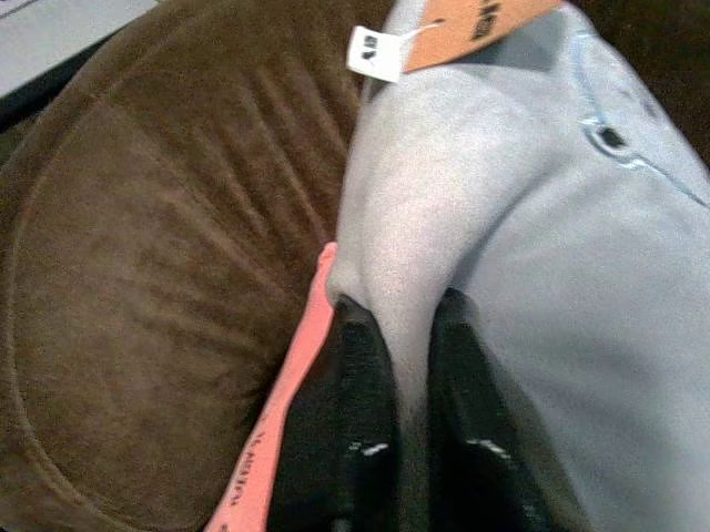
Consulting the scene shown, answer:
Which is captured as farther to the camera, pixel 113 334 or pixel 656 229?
pixel 113 334

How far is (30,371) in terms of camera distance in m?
0.375

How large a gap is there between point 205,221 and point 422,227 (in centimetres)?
41.6

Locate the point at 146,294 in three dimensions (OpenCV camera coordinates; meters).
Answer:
(-0.201, 0.027, 0.429)

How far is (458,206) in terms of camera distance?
0.086 meters

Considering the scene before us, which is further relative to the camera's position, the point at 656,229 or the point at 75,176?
the point at 75,176

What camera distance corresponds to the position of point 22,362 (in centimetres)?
37.5

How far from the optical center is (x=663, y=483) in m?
0.092

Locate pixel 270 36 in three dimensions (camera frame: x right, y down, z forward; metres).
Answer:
(-0.088, -0.228, 0.448)

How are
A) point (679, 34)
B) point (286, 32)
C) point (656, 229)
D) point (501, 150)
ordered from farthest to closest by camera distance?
point (286, 32) → point (679, 34) → point (656, 229) → point (501, 150)

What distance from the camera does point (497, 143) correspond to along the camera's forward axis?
99mm

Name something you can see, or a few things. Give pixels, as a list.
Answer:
- small orange tag [466, 22]

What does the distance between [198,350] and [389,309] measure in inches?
16.29

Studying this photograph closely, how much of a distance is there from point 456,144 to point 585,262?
0.043 m

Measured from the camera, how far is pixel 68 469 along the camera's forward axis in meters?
0.371

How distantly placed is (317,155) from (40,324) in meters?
0.296

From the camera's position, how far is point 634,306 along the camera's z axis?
0.107 meters

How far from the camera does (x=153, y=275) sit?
1.425ft
